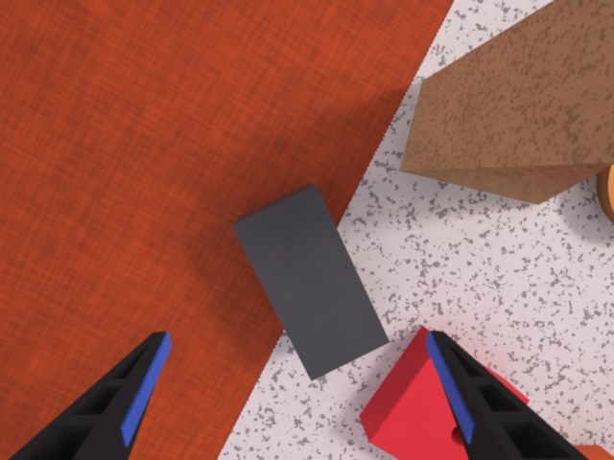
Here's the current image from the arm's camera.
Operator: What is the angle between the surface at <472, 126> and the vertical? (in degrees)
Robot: 0 degrees
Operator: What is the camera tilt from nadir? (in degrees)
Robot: 9 degrees
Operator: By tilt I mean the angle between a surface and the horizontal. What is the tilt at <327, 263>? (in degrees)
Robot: 0 degrees
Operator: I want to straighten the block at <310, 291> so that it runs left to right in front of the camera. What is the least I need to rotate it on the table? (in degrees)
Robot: 65 degrees
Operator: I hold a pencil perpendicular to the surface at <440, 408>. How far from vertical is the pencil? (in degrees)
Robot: 0 degrees
